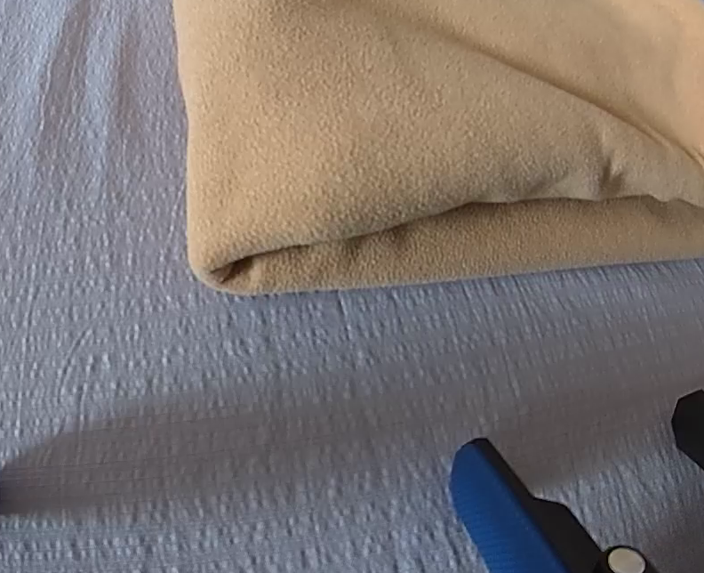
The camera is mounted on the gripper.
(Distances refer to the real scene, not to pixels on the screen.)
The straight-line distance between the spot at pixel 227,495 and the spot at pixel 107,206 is 8.5 centimetres.
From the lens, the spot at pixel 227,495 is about 10.8 centimetres away.
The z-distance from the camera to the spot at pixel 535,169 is 12.4 centimetres.
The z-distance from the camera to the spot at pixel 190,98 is 12.1 centimetres.
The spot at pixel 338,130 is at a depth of 11.3 centimetres.
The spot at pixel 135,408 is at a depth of 11.3 centimetres.
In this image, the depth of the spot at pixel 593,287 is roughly 15.9 centimetres.
